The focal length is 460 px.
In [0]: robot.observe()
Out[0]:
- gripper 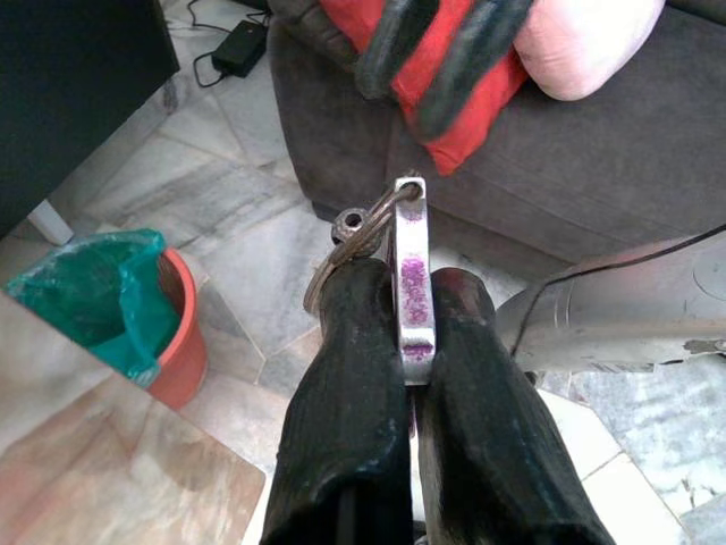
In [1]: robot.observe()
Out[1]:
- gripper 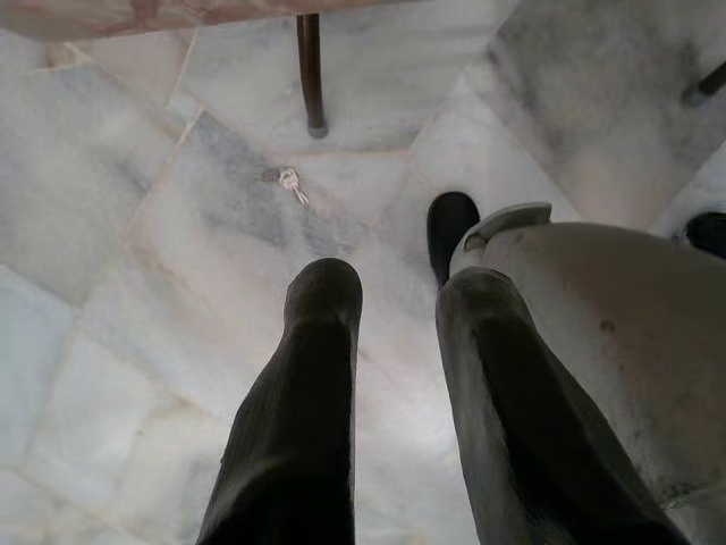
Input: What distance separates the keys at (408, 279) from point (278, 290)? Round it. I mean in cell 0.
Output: 95 centimeters.
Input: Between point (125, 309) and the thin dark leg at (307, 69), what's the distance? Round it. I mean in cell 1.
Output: 42 centimeters.
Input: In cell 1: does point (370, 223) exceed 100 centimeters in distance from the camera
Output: Nope.
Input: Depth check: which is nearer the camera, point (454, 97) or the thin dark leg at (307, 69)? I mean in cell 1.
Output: The thin dark leg at (307, 69).
